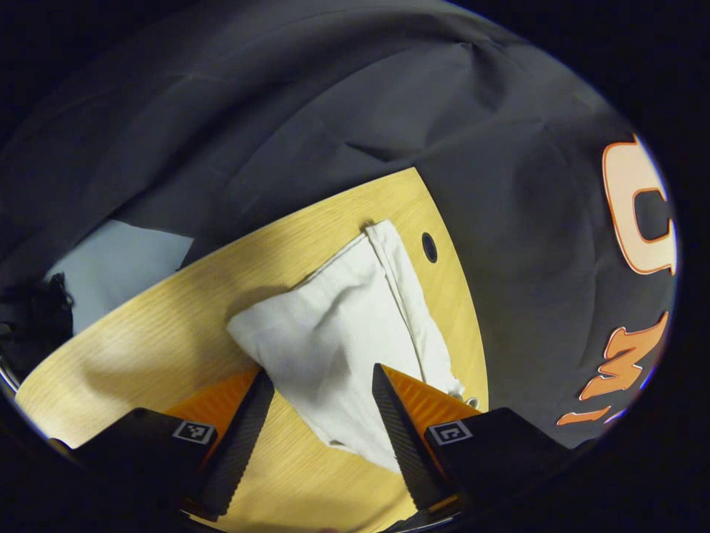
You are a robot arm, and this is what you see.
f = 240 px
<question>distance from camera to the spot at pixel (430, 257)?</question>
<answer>It's roughly 414 mm from the lens.</answer>
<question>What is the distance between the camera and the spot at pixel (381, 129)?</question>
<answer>The depth is 379 mm.</answer>
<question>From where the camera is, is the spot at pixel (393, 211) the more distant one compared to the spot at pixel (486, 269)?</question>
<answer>No.</answer>
